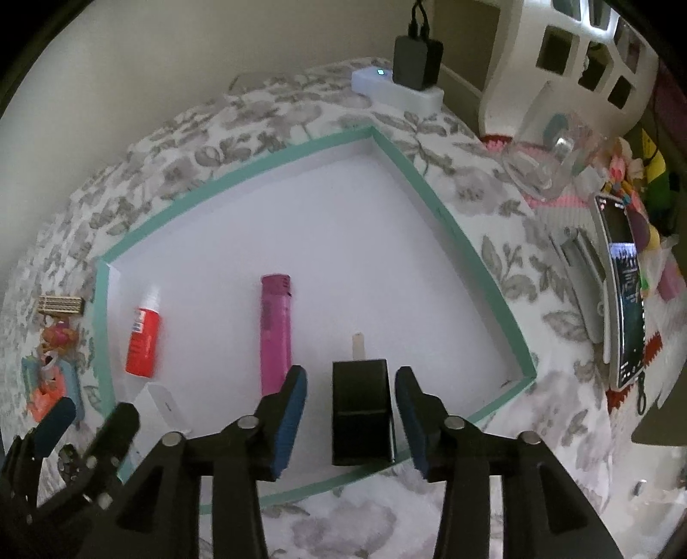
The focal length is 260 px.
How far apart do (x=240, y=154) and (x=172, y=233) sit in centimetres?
11.1

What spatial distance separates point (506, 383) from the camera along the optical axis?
146mm

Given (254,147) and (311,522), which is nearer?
(311,522)

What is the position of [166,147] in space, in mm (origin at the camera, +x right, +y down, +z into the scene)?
(-260, -223, 263)

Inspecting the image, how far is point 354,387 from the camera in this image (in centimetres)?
11.4

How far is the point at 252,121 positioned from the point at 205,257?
0.20 m

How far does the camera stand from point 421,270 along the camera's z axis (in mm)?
175

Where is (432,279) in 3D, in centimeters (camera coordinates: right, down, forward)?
(5.7, -1.6, 17.2)

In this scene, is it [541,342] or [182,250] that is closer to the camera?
[541,342]

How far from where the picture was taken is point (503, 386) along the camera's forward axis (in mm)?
145

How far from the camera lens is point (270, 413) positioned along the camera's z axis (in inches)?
3.25

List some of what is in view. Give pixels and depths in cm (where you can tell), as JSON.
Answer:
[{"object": "white plug adapter", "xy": [165, 404], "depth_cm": 13.8}, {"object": "black charger", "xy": [412, 72]}, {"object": "pink lighter", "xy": [275, 333], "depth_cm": 15.6}, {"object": "black plug adapter", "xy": [362, 413], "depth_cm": 10.9}, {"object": "phone", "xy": [625, 292]}, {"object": "orange-red glue bottle", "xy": [143, 339], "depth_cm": 15.1}]

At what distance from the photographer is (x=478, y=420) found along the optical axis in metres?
0.12

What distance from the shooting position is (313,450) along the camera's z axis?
0.14 meters

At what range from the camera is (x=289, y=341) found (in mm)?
158

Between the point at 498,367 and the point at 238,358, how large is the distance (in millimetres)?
171

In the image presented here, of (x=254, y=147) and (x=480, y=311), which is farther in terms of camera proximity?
(x=254, y=147)

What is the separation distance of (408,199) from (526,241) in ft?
0.35
